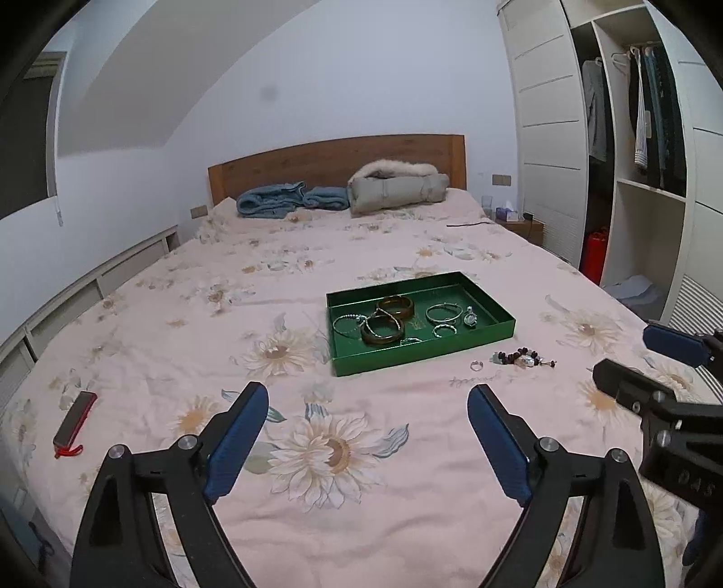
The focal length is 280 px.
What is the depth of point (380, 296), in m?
0.584
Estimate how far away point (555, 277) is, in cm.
61.0
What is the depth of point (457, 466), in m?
0.245
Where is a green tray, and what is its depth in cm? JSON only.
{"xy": [352, 356], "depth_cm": 38.2}
